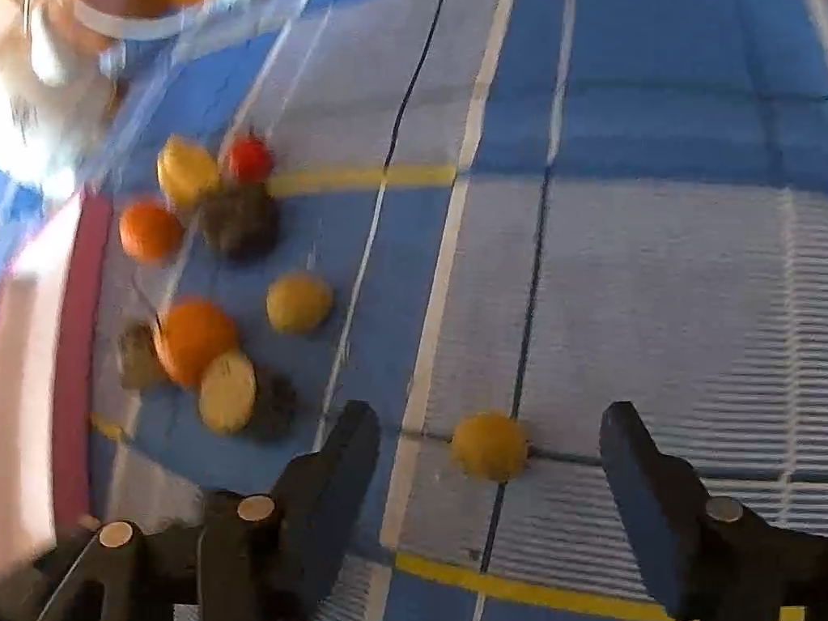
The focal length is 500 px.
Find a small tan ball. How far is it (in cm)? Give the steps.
Location: (489, 444)
Endpoints: (454, 431), (527, 460)
Size in the image = √((527 − 454)² + (460 − 431)²) = 79 px
Real size ≈ 2.7 cm
Depth = focal length × real size ÷ size in the image = 500 × 2.7 ÷ 79 = 17.1 cm
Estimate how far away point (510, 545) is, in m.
0.151
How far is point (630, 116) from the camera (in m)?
0.203
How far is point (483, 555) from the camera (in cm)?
15.2
